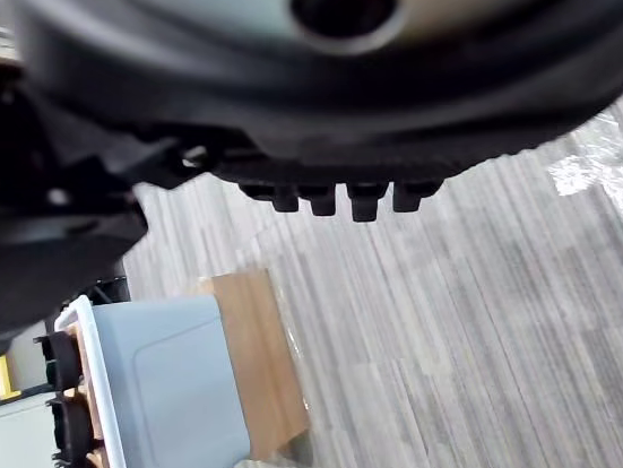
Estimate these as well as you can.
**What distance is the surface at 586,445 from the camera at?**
0.639 metres.

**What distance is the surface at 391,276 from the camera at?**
0.883 metres.

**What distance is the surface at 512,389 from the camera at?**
0.721 metres.

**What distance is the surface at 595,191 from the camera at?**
0.565 metres.

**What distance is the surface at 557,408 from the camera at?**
0.664 metres.

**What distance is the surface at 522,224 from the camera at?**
0.651 metres.

